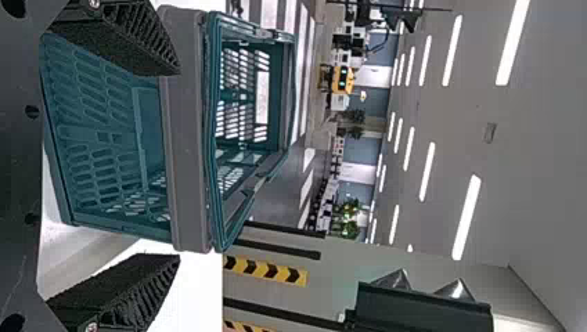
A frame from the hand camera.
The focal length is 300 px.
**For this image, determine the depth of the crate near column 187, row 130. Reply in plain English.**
Depth: 0.2 metres.

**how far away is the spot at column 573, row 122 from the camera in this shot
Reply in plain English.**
It's about 2.3 metres away.

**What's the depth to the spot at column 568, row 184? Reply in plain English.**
Roughly 2.3 metres.

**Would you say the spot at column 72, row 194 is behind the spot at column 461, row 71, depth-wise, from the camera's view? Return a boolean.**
false

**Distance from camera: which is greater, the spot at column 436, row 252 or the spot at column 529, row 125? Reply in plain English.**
The spot at column 436, row 252 is the more distant one.

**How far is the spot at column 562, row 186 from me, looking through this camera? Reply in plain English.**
It's about 2.4 metres away.

